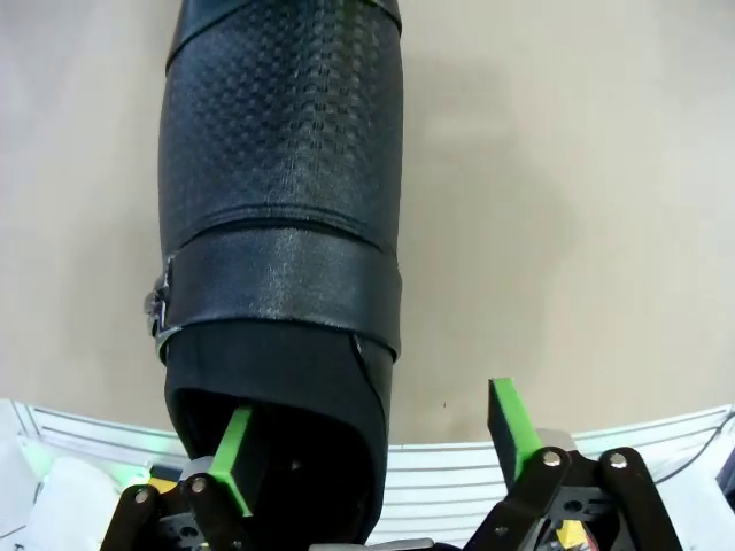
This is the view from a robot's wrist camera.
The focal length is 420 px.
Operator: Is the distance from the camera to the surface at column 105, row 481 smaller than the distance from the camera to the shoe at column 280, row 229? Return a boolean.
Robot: false
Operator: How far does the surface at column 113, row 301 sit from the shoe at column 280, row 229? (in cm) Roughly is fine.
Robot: ~14 centimeters
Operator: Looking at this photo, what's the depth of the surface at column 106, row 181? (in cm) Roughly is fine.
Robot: ~16 centimeters
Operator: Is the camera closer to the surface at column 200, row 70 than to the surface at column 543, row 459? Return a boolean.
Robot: false
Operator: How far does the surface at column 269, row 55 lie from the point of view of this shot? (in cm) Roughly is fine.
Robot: ~11 centimeters
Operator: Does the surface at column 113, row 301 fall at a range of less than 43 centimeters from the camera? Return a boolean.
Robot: true
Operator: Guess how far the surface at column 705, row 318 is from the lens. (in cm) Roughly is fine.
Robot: ~20 centimeters
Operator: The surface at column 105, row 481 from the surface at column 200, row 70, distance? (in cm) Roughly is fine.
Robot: ~51 centimeters
